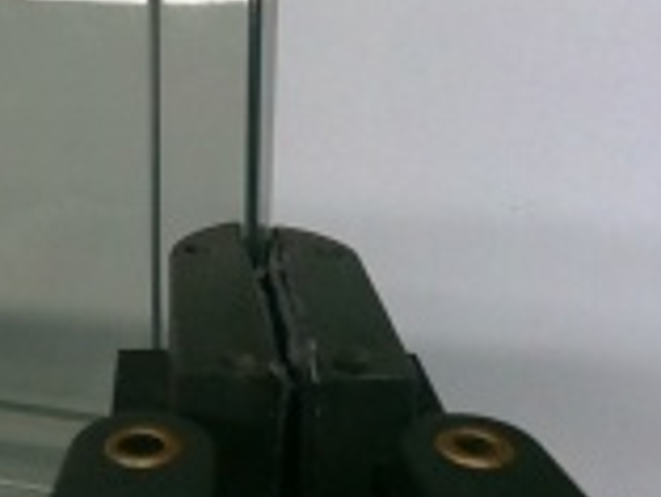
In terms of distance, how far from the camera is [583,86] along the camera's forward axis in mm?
191

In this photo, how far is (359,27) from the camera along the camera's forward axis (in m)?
0.202

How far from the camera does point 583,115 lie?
0.187 m

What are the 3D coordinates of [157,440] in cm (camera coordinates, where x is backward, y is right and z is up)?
(-7.2, -1.4, -1.5)

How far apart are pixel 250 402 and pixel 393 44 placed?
0.441ft

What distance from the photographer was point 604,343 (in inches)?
6.43

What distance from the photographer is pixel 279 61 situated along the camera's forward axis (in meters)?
0.199

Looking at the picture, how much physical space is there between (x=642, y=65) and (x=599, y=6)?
1.7 centimetres

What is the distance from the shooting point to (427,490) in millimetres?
69

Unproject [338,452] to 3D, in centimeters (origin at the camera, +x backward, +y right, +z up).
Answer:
(-7.8, 0.0, -1.7)

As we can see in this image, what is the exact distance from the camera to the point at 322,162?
0.185 m

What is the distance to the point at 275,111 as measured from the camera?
0.192 meters

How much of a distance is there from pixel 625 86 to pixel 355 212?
5.9 cm

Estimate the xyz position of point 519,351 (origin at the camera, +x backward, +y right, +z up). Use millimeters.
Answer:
(-163, 31, -18)

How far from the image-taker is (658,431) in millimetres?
155
